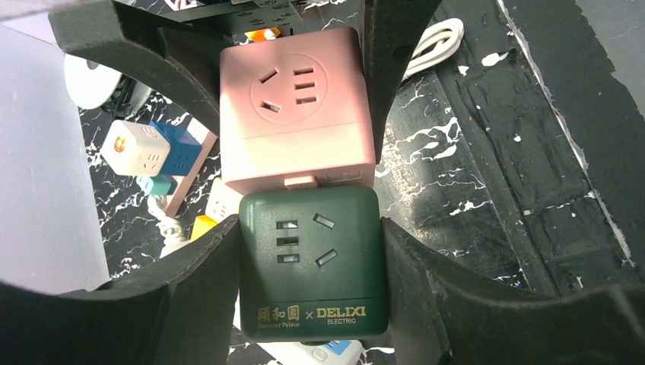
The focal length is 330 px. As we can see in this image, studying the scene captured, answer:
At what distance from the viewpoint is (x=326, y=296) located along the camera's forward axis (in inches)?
4.66

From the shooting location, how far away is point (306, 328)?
0.117m

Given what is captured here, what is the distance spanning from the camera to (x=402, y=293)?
10.7cm

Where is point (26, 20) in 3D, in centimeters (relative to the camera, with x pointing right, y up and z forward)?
(-61.4, 35.0, 68.8)

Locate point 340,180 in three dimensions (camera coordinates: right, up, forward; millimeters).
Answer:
(9, 2, 131)

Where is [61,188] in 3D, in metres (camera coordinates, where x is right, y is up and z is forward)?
(-0.520, -0.007, 0.662)

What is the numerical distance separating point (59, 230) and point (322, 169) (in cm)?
72.1

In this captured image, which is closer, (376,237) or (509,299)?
(509,299)

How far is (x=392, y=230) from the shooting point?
124 millimetres

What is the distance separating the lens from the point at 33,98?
68.0cm

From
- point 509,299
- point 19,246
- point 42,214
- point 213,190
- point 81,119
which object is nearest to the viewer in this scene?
point 509,299

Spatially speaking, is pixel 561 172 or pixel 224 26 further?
pixel 561 172

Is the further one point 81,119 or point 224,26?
point 81,119

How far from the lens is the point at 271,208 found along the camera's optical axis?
128 mm

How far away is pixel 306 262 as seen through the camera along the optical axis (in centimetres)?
12.2

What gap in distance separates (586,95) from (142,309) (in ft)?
1.312

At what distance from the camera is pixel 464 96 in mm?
367

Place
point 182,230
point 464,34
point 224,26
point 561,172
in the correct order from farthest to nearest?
1. point 182,230
2. point 464,34
3. point 561,172
4. point 224,26

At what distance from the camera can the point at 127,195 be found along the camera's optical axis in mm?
644

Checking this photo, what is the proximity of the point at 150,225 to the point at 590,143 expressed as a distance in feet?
2.142

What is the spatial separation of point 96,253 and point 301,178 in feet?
2.369

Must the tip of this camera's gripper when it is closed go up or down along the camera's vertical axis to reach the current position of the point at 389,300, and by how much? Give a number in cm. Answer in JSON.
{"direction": "down", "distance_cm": 2.6}

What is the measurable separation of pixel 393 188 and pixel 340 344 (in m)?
0.196

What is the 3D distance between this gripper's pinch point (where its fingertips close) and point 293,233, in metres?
0.025

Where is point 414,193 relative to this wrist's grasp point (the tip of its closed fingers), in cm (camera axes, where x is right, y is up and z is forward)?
(11.7, 0.8, 23.7)

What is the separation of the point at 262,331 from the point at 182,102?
0.311 ft

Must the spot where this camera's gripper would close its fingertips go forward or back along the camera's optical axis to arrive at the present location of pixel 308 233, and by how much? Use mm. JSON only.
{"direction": "back", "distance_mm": 25}
